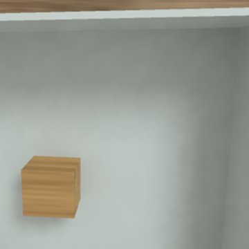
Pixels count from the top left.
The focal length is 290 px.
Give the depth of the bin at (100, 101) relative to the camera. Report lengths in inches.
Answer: Approximately 6.7in.
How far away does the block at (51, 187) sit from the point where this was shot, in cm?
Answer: It's 15.9cm away.
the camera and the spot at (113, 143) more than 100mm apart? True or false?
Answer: True
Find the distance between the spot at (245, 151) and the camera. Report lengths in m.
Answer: I'd say 0.155m.
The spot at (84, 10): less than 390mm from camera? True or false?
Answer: True
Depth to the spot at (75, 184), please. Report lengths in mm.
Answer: Maybe 164mm.
